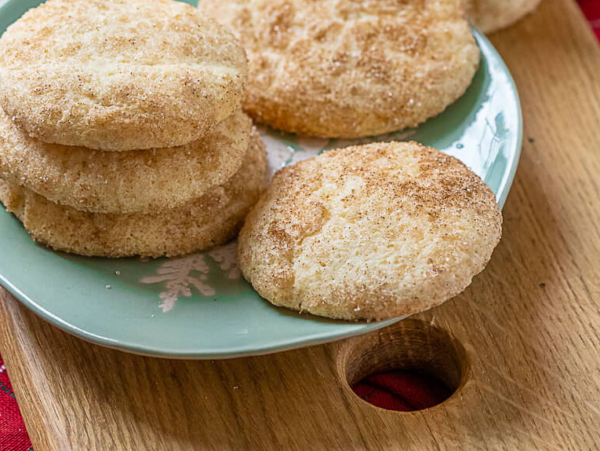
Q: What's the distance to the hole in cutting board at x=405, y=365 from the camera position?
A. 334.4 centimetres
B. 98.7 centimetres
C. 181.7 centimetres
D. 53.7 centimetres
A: D
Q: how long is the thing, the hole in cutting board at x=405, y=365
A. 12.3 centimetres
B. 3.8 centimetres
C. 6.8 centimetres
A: B
